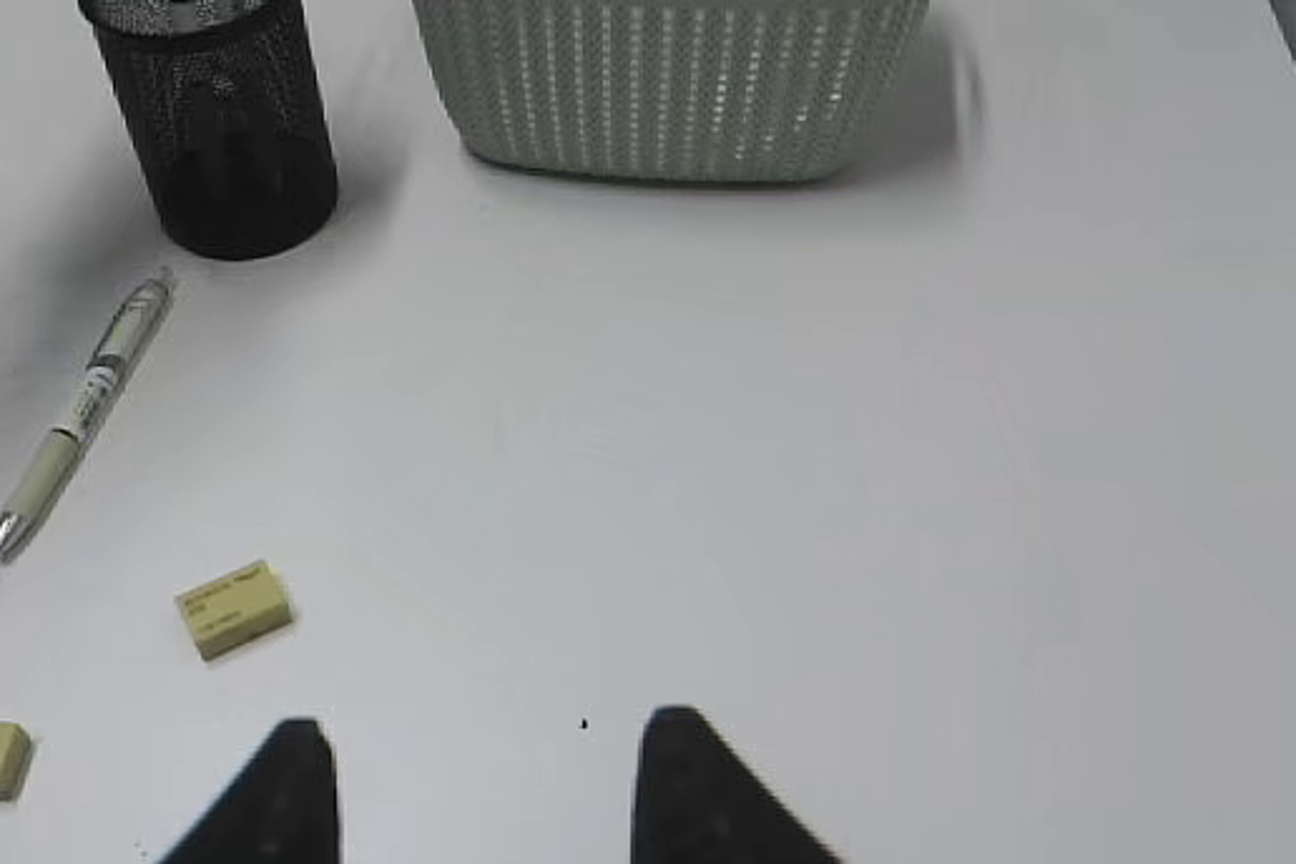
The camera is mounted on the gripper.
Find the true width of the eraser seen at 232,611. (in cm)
2.3 cm
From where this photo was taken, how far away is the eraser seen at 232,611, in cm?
38.3 cm
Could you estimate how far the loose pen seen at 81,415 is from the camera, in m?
0.439 m
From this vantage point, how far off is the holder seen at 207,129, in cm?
45.1 cm
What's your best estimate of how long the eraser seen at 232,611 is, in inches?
1.3 in
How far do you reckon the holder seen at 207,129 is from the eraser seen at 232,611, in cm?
18.7 cm
